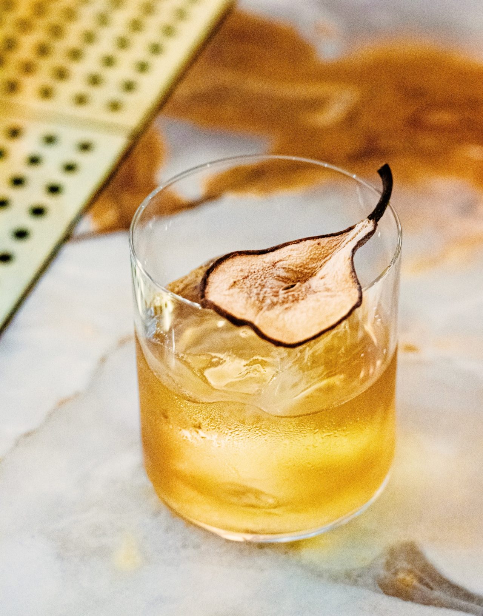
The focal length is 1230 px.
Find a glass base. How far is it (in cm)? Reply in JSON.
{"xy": [289, 536], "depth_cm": 41.3}
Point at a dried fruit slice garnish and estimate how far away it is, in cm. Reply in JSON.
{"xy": [294, 281], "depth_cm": 37.4}
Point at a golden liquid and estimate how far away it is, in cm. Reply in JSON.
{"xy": [262, 443], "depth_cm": 38.4}
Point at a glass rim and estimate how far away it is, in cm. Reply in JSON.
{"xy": [254, 158], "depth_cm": 41.9}
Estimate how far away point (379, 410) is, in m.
0.403
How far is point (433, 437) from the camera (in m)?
0.454
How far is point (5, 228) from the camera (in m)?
0.534
